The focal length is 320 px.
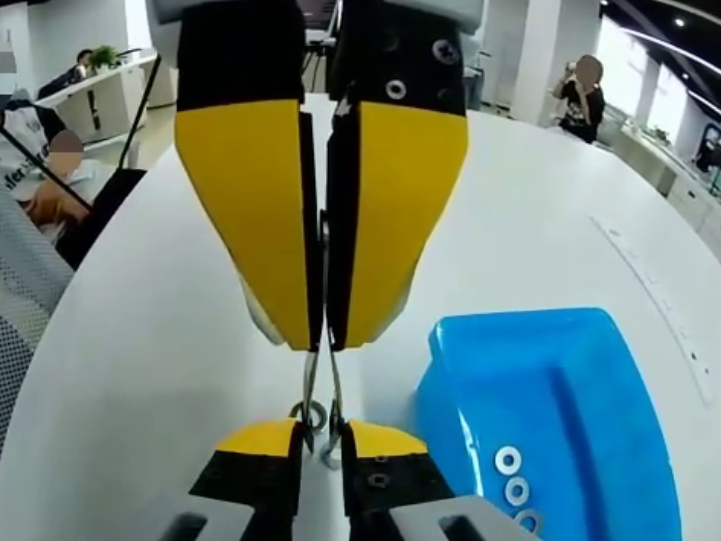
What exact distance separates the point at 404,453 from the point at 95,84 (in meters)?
3.782

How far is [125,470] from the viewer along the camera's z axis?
0.340ft

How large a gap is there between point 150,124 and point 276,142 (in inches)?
148.30

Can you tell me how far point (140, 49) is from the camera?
2766 millimetres

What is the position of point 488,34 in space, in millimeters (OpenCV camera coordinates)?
(1824, -3157, 3231)

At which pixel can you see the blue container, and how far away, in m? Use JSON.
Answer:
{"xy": [583, 361], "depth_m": 0.159}

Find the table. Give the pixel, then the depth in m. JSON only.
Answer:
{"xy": [140, 361], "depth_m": 0.151}

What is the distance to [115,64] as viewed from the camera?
2.329 meters

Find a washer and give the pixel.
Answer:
(317, 416)

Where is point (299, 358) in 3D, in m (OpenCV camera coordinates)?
(-0.033, 0.049, 0.171)

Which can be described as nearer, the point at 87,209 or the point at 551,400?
the point at 551,400

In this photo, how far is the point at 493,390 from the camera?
164 mm

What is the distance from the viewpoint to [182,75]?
43mm

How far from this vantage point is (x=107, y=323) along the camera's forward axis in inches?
6.45

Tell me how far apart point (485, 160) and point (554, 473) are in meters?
0.412

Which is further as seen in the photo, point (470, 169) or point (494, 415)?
point (470, 169)

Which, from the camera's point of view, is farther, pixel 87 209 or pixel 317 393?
pixel 87 209

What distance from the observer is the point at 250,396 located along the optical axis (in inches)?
5.90

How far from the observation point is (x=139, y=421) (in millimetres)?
125

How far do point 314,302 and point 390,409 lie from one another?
0.381 feet
